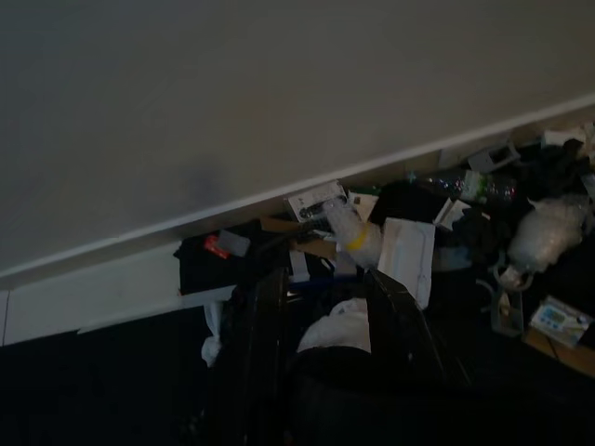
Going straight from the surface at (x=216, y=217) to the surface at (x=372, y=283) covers 24.2 inches.
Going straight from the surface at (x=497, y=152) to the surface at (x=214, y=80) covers 19.2 inches.
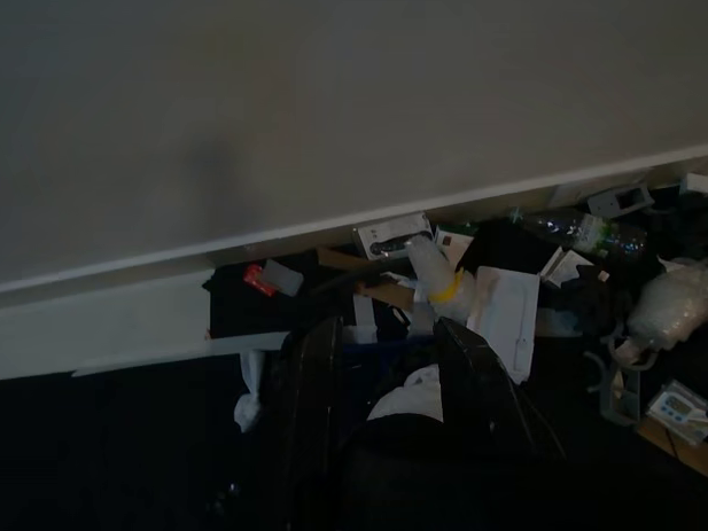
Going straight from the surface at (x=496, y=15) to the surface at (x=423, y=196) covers 11.2 inches.
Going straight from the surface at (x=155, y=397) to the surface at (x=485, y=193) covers 22.8 inches.
